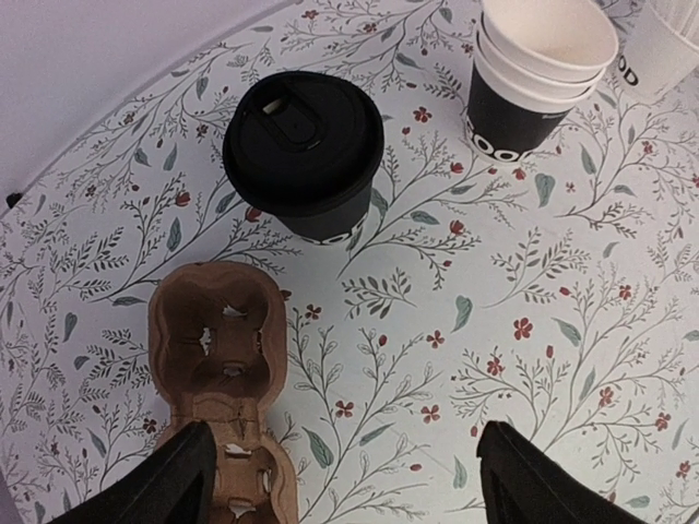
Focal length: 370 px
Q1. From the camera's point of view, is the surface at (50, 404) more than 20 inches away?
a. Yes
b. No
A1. b. No

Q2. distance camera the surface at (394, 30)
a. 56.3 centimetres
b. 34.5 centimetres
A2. b. 34.5 centimetres

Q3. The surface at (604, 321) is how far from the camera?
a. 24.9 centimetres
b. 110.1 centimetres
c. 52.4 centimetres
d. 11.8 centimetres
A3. a. 24.9 centimetres

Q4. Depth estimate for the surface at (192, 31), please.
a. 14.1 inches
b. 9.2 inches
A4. a. 14.1 inches

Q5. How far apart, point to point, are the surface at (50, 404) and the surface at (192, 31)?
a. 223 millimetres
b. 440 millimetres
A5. b. 440 millimetres

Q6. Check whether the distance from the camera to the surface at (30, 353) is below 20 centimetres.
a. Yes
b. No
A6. b. No

